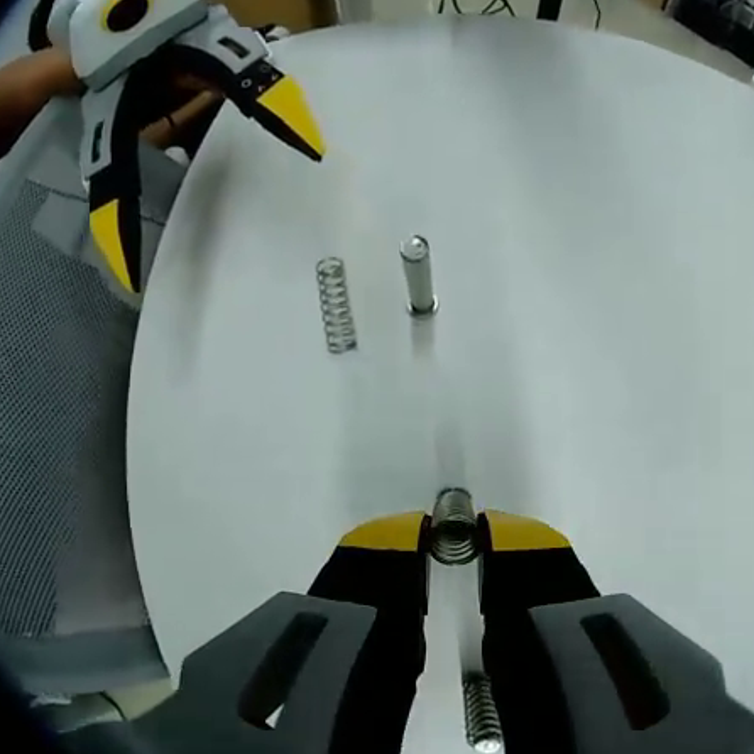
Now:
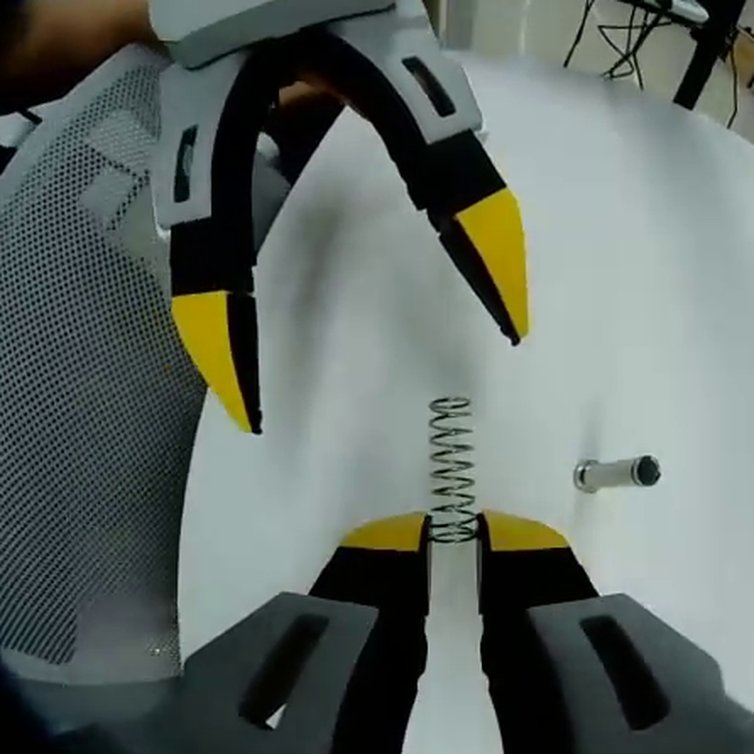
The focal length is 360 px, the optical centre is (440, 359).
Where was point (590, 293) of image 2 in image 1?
[411, 166]
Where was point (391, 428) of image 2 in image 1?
[253, 303]
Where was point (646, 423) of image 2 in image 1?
[477, 249]
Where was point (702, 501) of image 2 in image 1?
[567, 313]
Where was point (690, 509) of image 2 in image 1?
[553, 322]
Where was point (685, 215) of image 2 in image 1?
[518, 93]
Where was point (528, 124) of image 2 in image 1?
[367, 66]
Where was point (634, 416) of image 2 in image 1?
[462, 246]
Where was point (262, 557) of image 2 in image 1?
[175, 439]
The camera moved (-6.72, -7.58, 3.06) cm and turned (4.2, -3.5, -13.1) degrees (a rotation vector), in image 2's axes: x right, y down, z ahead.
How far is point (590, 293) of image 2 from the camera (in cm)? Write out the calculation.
Same point in image 1: (411, 166)
Lens distortion: too large to triangulate
Estimated depth ≈ 19.8 cm
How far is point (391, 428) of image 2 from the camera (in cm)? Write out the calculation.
Same point in image 1: (253, 303)
Lens distortion: too large to triangulate
Estimated depth ≈ 17.1 cm
